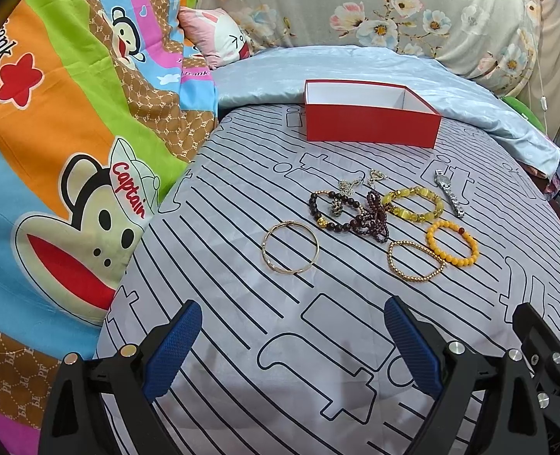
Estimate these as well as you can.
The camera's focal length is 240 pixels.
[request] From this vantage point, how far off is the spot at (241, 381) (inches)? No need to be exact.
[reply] 6in.
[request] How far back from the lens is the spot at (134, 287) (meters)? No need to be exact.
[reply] 0.21m.
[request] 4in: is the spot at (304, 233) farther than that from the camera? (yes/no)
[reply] Yes.
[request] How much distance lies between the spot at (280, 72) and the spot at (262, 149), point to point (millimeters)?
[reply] 441mm.
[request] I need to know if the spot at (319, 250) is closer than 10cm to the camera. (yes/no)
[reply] No.
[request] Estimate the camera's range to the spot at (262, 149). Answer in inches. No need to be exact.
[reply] 14in.
